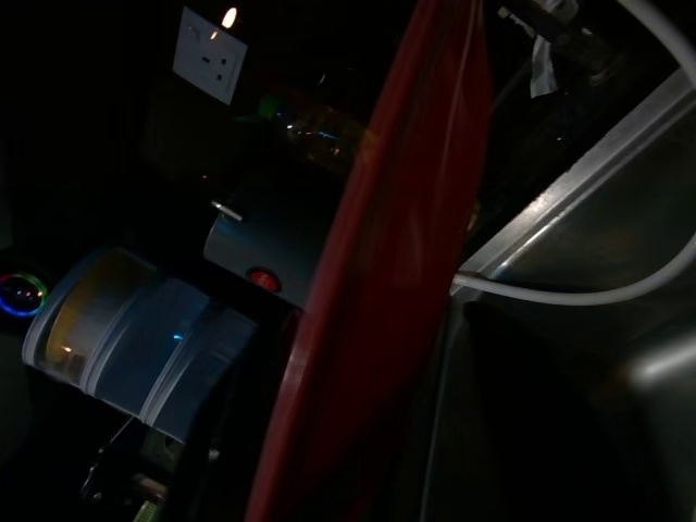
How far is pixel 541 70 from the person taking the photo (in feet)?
1.134

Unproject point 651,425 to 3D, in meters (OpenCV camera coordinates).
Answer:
(0.285, 0.162, 0.405)

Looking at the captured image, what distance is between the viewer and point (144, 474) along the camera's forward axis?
31.57 inches

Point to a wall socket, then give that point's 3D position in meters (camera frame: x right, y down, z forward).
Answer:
[210,48], at (-0.162, -0.241, 0.512)

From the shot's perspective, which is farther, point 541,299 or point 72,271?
point 72,271

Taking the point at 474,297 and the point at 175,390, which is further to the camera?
the point at 175,390

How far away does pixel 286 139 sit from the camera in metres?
0.485

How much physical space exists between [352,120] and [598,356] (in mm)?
349

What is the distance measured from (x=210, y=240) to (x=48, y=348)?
1.034 feet

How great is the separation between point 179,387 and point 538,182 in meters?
0.548

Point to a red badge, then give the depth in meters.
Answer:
(264, 281), 0.537 meters

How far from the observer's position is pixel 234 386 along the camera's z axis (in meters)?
0.072

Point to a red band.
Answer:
(382, 262)

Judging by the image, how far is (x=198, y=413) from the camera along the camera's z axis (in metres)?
0.071

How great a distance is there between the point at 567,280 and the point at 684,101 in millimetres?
173

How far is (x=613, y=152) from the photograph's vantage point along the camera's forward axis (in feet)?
1.140

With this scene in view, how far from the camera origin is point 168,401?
632 millimetres

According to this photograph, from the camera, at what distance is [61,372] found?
24.84 inches

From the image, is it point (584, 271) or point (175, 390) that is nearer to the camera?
point (584, 271)

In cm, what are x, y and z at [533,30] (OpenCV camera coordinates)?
(14.0, -16.7, 32.7)
